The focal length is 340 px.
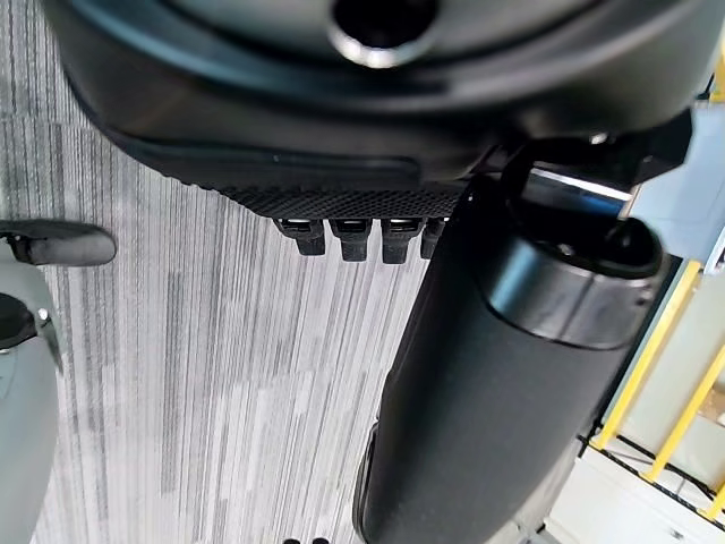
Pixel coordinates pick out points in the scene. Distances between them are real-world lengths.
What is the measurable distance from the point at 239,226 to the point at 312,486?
0.848 m

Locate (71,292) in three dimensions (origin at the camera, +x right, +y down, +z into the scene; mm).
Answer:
(-457, 8, 504)

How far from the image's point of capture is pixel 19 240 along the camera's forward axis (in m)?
0.433

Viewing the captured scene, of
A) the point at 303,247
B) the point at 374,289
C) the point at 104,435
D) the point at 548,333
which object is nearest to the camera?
the point at 548,333

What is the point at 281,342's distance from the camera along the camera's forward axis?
774 mm

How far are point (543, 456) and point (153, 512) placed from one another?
96.5cm

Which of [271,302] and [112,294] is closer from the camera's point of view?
[112,294]

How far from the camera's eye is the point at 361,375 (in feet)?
3.290

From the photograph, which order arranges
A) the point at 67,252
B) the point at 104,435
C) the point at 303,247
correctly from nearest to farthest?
1. the point at 303,247
2. the point at 67,252
3. the point at 104,435

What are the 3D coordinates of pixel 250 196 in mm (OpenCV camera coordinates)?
(-34, -23, 88)

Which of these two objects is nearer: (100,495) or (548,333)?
(548,333)

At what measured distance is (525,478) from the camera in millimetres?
69

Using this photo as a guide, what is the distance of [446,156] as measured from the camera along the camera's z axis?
56 mm

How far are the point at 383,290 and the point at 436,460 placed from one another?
33.55 inches

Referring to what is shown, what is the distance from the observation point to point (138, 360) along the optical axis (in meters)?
0.598

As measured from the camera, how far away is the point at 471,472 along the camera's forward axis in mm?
69

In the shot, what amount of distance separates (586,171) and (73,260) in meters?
0.635

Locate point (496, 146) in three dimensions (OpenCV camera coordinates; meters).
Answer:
(0.018, -0.022, 0.053)

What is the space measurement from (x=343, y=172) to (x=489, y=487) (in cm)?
6.8

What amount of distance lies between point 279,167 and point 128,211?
0.581m

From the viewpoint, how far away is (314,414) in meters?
0.937

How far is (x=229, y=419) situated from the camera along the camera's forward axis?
76.5cm
